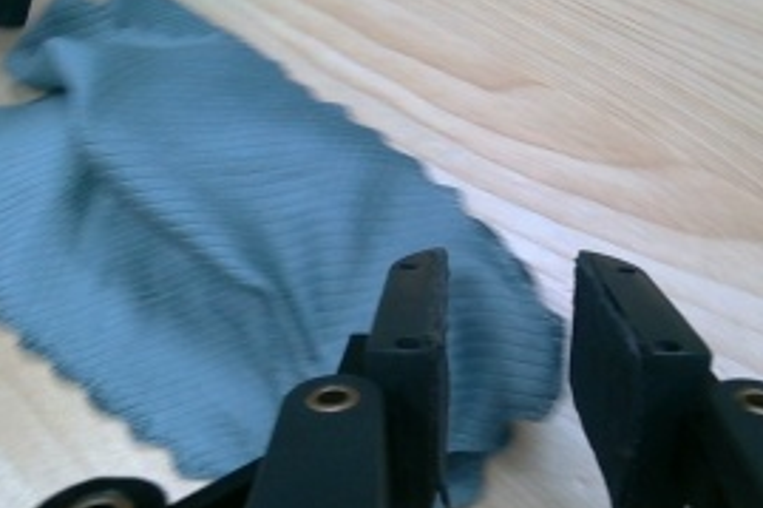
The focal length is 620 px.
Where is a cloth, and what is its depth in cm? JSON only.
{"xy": [177, 217], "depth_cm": 16.2}
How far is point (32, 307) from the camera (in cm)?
16.3
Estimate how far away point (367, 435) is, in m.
0.07
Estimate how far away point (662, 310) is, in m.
0.08
